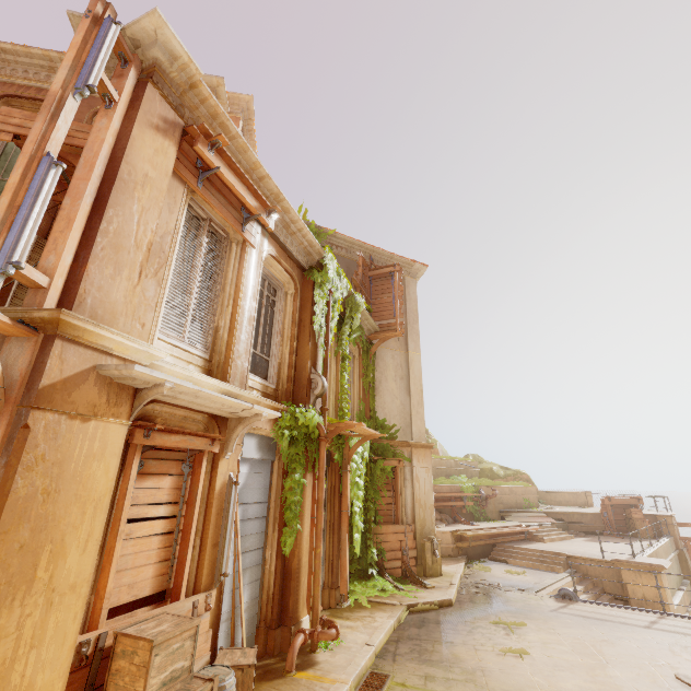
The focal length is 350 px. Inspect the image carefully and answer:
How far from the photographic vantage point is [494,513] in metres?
21.0

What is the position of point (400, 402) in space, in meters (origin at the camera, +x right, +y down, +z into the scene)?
(2.27, 2.38, 14.43)

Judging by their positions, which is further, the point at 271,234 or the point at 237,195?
the point at 271,234

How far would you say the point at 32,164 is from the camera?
346 centimetres

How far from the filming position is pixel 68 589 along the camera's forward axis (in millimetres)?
3320

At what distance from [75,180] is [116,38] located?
1.87 metres

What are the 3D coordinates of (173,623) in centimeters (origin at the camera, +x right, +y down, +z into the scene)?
(-194, 314, 394)

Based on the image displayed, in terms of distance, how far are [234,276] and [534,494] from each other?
24.7 meters

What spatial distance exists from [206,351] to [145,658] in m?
4.10

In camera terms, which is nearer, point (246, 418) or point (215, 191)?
point (246, 418)

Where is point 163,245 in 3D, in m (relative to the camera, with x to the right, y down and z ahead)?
(-2.74, -1.50, 5.28)

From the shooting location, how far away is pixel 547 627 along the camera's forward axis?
847cm

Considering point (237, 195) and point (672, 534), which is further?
point (672, 534)

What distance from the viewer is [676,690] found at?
5911mm

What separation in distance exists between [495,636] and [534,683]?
198cm

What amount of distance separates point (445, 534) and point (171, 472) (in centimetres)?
1432

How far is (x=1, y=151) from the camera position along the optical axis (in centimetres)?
862

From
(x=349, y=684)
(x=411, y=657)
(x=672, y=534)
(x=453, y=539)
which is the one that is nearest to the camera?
(x=349, y=684)

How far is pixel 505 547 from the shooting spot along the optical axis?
644 inches

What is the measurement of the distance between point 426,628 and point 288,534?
4425 millimetres

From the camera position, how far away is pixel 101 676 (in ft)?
12.2

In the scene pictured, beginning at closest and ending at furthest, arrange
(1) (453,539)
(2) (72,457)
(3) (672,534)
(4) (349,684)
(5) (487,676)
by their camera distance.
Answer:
1. (2) (72,457)
2. (4) (349,684)
3. (5) (487,676)
4. (1) (453,539)
5. (3) (672,534)

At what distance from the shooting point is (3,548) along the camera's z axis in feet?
9.59
